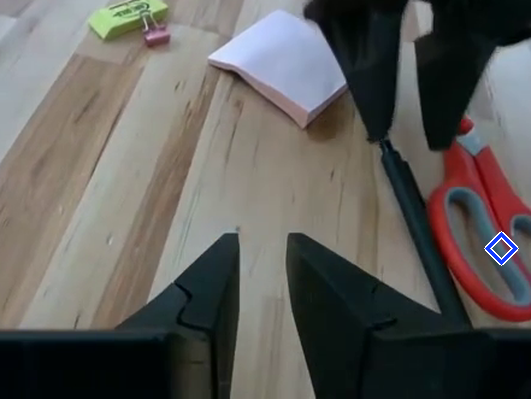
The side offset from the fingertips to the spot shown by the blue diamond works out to 11.9 cm right.
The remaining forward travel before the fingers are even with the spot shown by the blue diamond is 6.8 cm.
